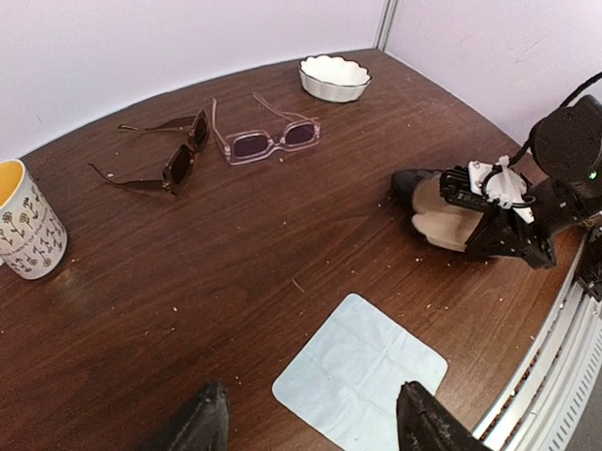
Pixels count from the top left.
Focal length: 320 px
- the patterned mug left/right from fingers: Left: 11.5 inches.
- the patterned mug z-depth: 9.6 inches.
